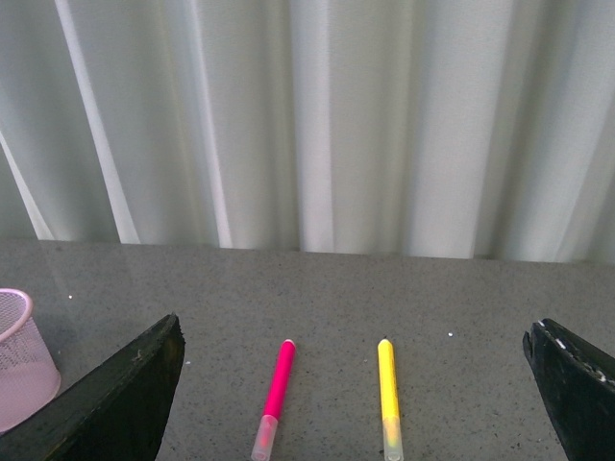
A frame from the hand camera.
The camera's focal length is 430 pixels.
> To center the gripper on the pink pen, go left or right?
left
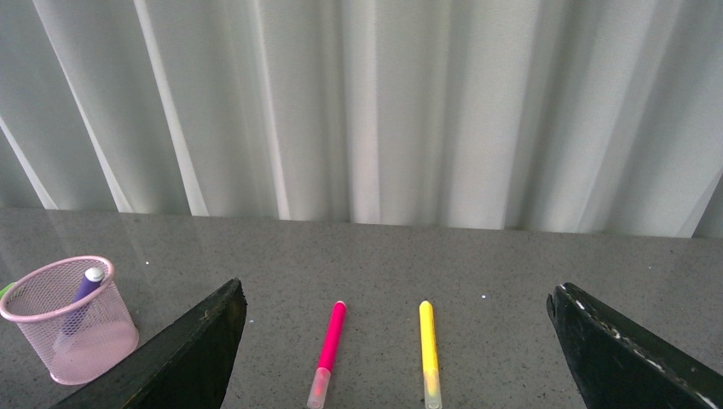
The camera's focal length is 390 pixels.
> To center the gripper on the pink pen, go left or right?
left
